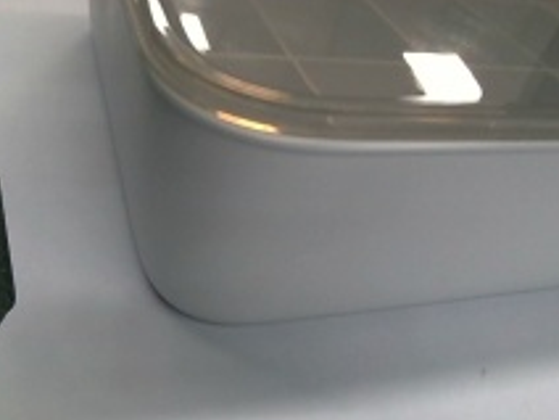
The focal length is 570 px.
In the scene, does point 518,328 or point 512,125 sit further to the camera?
point 518,328

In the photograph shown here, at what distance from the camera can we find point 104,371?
16.1 cm

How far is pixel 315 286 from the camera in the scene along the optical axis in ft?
0.59

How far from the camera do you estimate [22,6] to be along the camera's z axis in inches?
12.21

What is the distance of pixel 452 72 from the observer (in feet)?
0.78

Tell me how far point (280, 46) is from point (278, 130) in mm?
102

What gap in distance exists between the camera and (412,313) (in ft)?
0.68

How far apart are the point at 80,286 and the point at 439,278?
4.68 inches

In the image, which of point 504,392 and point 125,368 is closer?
point 125,368

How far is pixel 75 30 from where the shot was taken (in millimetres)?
302

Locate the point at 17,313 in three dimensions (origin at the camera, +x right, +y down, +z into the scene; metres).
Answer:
(-0.079, 0.031, 0.167)

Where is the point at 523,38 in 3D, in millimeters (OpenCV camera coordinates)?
(119, -84, 287)

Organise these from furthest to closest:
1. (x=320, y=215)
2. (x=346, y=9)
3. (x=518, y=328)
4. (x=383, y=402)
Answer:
1. (x=346, y=9)
2. (x=518, y=328)
3. (x=383, y=402)
4. (x=320, y=215)

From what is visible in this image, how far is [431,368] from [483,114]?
0.08 metres

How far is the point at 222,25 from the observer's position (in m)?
0.22

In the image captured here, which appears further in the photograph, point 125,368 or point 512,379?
point 512,379

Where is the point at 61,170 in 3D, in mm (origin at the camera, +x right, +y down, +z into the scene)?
(-86, -16, 218)

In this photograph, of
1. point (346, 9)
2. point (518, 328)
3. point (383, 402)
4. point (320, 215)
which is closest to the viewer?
point (320, 215)

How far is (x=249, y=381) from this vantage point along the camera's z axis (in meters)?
0.17

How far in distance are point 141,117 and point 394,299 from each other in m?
0.10

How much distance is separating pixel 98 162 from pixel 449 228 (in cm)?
13.6

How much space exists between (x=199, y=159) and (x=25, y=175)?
0.11 m

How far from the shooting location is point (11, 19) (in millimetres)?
296
